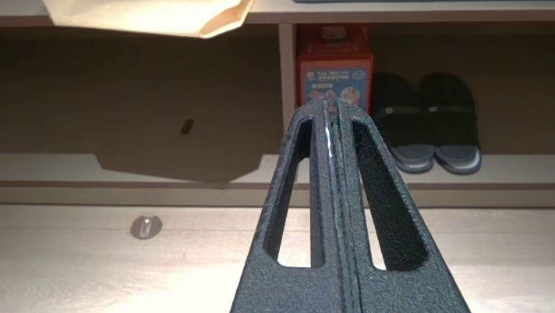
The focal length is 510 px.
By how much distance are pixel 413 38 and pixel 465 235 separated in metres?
0.53

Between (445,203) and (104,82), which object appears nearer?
(445,203)

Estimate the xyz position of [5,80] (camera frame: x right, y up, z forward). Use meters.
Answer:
(-0.636, 0.181, 1.192)

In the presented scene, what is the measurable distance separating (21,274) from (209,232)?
0.34 meters

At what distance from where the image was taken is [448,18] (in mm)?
697

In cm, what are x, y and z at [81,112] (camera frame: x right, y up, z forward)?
(-42.4, 9.6, 110.5)

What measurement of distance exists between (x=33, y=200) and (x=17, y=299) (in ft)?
0.69

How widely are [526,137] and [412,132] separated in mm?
234

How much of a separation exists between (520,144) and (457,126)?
0.428 feet

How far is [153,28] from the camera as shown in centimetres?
66.0

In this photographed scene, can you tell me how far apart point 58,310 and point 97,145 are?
32.8 centimetres

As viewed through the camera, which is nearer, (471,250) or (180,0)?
(180,0)

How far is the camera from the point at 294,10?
700mm

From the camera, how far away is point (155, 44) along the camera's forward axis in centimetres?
125.2

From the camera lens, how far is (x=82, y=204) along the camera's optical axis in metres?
1.02

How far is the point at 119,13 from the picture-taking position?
683 millimetres

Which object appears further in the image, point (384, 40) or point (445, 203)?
point (384, 40)

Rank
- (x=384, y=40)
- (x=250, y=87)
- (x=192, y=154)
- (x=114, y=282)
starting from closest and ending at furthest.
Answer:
(x=114, y=282), (x=192, y=154), (x=250, y=87), (x=384, y=40)

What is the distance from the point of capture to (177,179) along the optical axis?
0.97 metres

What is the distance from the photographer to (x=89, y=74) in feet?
3.91

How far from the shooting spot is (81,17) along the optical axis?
26.86 inches

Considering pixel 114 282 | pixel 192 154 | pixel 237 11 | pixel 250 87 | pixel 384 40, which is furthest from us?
pixel 384 40

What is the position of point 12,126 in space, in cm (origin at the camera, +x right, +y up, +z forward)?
(-56.3, 6.6, 108.8)
